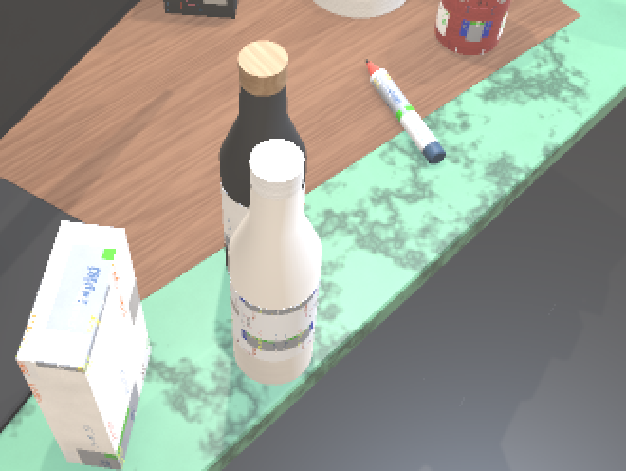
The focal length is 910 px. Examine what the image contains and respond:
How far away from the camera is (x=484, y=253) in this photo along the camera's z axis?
1.56 m

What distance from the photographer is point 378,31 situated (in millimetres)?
889

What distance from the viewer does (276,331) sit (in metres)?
0.61

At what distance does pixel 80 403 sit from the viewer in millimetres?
544

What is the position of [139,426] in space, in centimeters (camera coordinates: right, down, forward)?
(-12.5, 13.8, 65.7)

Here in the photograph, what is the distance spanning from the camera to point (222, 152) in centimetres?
61.5

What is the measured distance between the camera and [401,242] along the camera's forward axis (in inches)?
29.76

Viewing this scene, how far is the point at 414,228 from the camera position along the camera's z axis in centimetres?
76.4

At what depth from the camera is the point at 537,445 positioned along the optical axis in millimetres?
1376

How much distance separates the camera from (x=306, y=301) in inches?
23.31
